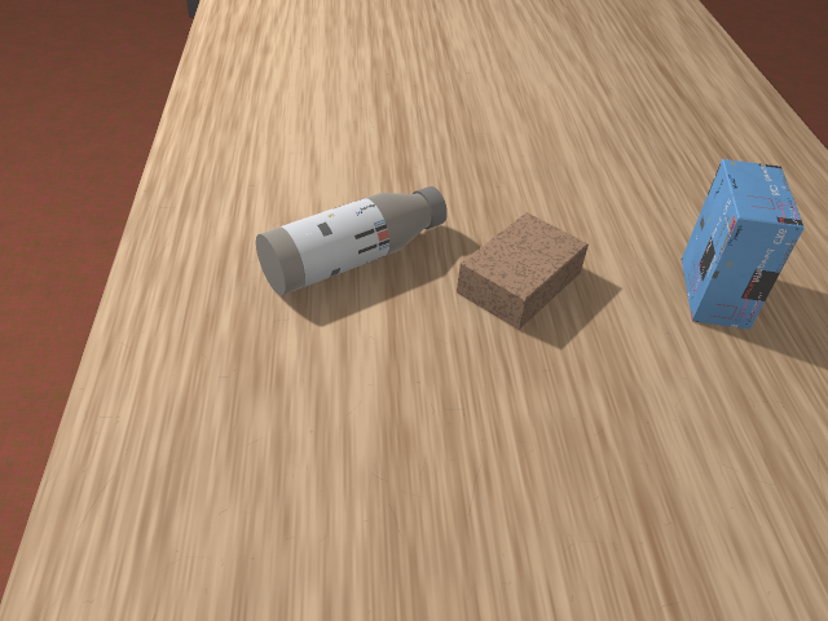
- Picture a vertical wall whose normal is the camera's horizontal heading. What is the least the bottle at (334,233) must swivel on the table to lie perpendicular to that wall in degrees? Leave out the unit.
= 53
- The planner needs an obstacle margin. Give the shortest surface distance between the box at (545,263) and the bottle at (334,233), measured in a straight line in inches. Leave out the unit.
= 1.7
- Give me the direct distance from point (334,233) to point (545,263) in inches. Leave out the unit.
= 5.7
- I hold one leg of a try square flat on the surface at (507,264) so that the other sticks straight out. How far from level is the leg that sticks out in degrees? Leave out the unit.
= 90
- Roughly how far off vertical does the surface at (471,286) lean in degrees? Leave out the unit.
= 0
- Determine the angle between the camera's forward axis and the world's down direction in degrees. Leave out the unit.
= 46
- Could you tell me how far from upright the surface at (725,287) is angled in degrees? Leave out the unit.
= 0
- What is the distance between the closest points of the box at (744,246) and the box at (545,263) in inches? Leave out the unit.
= 3.0
